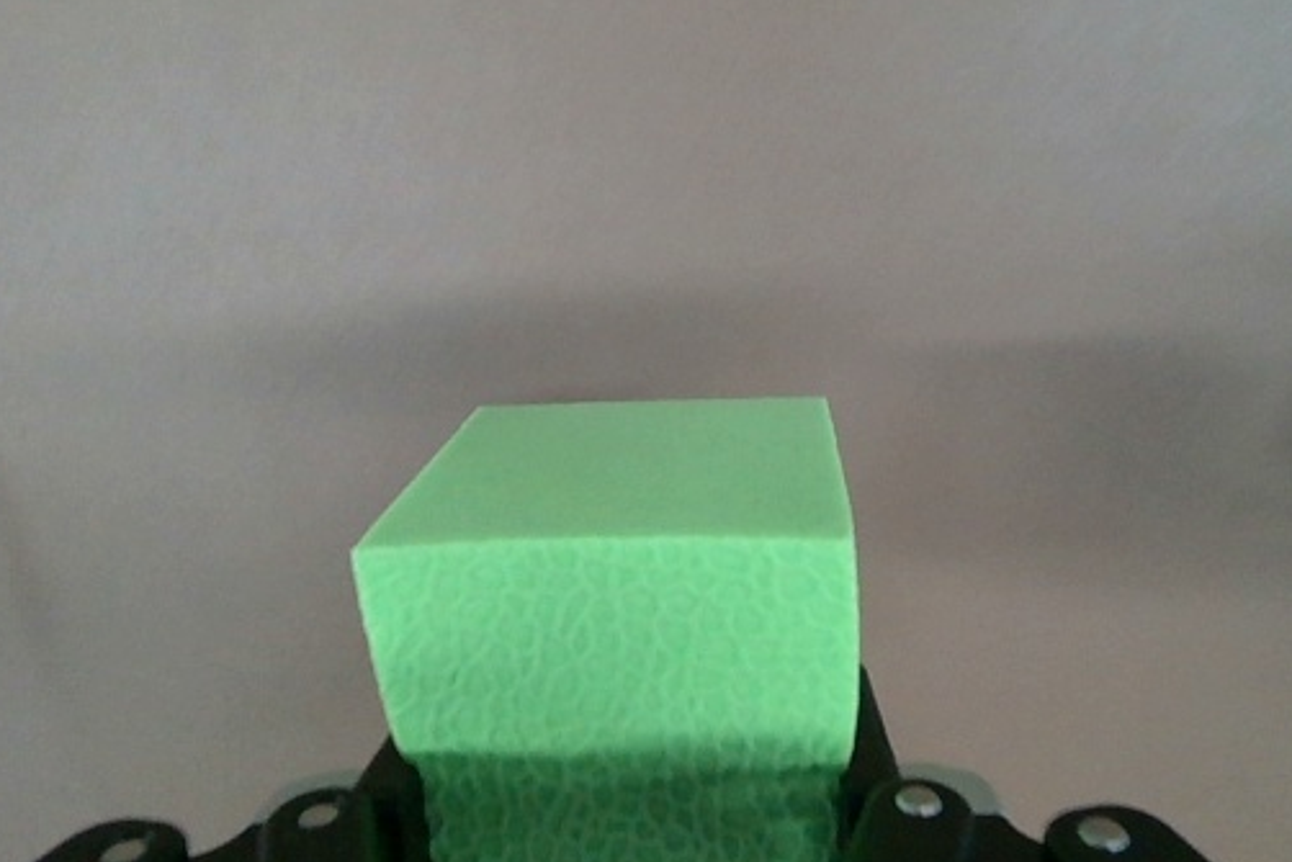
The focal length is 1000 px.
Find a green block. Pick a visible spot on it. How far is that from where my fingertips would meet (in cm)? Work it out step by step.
Where the fingertips would meet: at (648, 706), depth: about 16.4 cm
Green block: at (608, 590), depth: about 11.9 cm
Forward = object depth - fingertip depth = 11.9 - 16.4 = -4.5 cm
Right of the fingertips: about -0.2 cm
Down from the fingertips: about -3.0 cm
Total distance = sqrt(forward^2 + right^2 + down^2) = sqrt((-4.5)^2 + (-0.2)^2 + (-3.0)^2) = 5.4 cm
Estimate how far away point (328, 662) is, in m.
0.33
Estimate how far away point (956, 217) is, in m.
0.28
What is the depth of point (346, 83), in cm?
30.4
